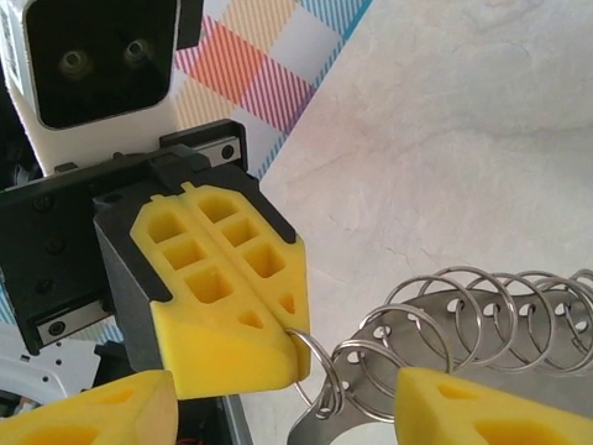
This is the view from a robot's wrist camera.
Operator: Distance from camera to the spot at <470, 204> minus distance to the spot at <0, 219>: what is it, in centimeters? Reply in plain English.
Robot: Something like 23.6 cm.
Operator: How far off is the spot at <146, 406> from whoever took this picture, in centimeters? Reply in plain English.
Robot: That's 7.6 cm.
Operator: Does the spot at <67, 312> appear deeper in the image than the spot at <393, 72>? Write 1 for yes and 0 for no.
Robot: 0
